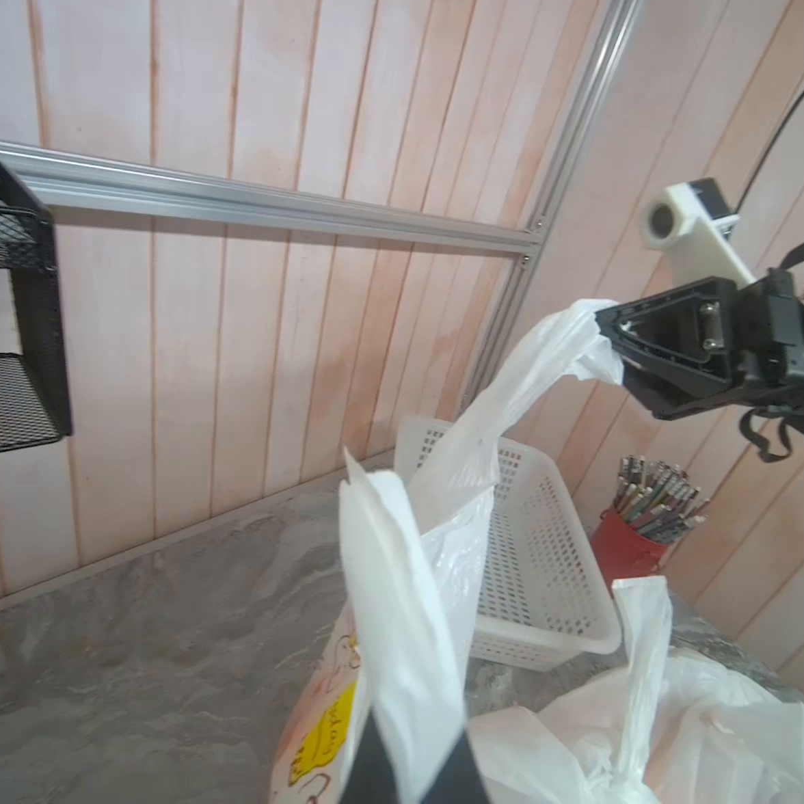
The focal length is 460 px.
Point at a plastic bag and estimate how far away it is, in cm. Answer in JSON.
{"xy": [671, 728], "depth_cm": 41.1}
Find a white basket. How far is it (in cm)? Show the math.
Position in the image: (561, 591)
Endpoints: (542, 670), (567, 491)
Span in the image = √((567 - 542)² + (670 - 491)²) = 181 px
Actual span ≈ 23.3 cm
Distance from the camera = focal length · actual span / span in the image = 460 · 23.3 / 181 = 59.2 cm
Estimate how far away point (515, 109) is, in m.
0.66
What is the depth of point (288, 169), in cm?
47.3
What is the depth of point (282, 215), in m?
0.44
